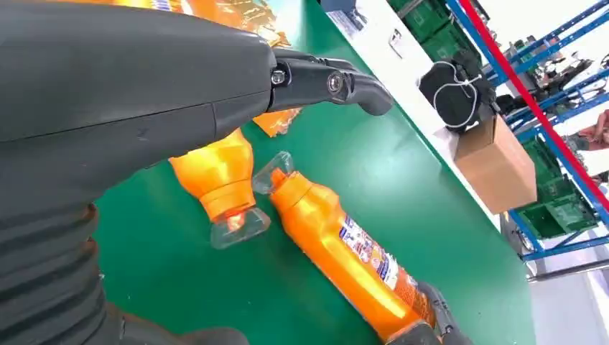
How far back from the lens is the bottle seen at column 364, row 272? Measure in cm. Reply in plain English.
The bottle seen at column 364, row 272 has a depth from the camera of 35.9 centimetres.
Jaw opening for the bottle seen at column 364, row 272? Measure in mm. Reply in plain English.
To fit around the bottle seen at column 364, row 272, the fingers should spread 71 millimetres.
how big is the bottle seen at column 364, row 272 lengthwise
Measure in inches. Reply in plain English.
Measured along its longest side, the bottle seen at column 364, row 272 is about 10.2 inches.
